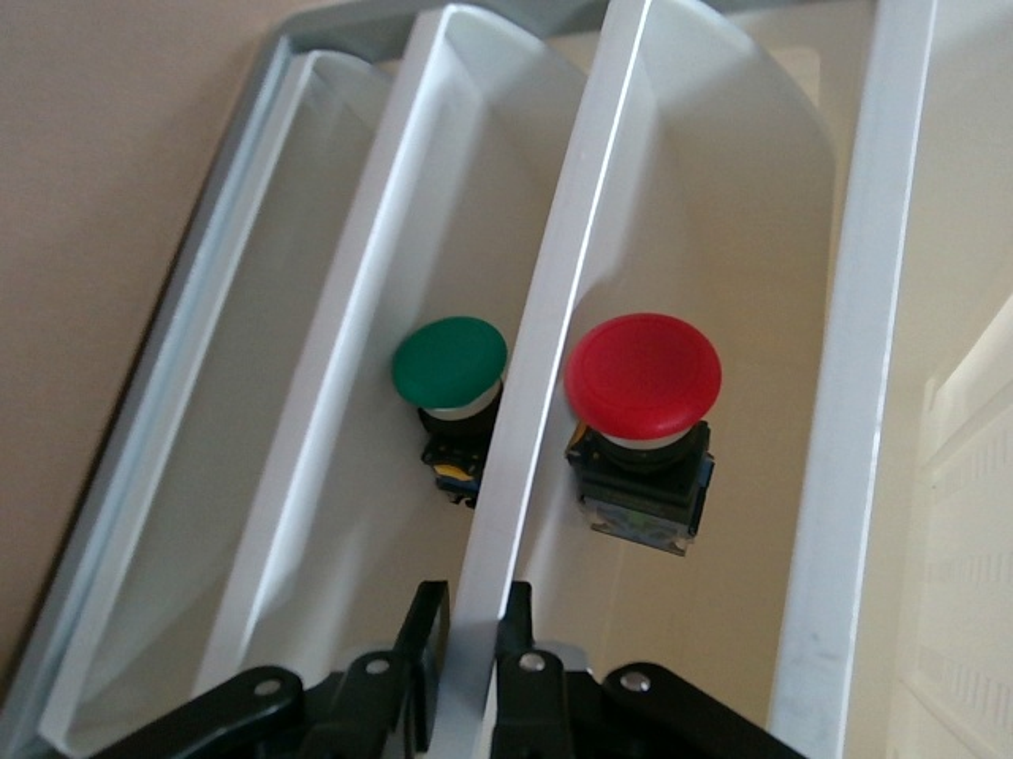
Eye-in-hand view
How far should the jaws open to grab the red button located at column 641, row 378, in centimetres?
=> Something like 3.8 cm.
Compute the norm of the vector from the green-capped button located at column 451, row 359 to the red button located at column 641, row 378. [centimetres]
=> The distance is about 7.9 cm.
